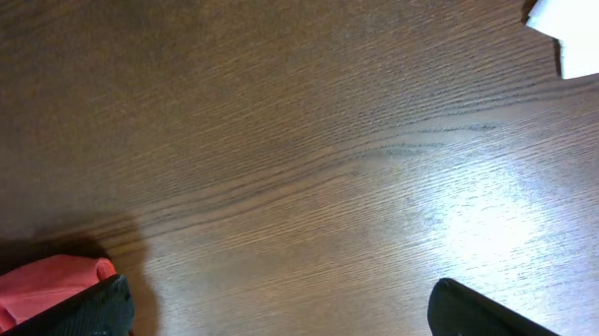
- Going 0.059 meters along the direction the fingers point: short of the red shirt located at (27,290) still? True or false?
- true
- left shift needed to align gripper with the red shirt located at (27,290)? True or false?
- true
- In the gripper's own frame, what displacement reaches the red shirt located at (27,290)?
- left: 0.197 meters, then down: 0.112 meters, then forward: 0.114 meters
